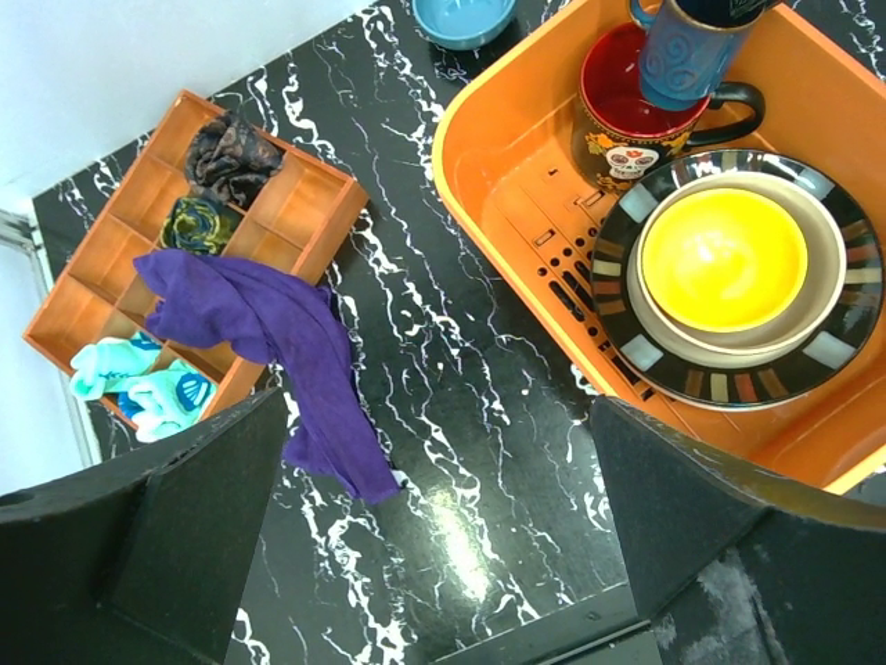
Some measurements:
### how far from the patterned plate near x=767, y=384 are the gripper tips right now
Report lengths in millimetres.
From the fingertips, the distance to the patterned plate comes to 380 mm.

### How far to the side of the end effector does the purple cloth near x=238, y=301 lie, in millimetres?
Lining my fingers up with the purple cloth takes a sideways move of 204 mm to the left.

### Give the along-axis distance from the fingertip plane to the purple cloth. Report lengths in millimetres.
Only counting the approach direction, the purple cloth is forward of the fingertip plane by 288 mm.

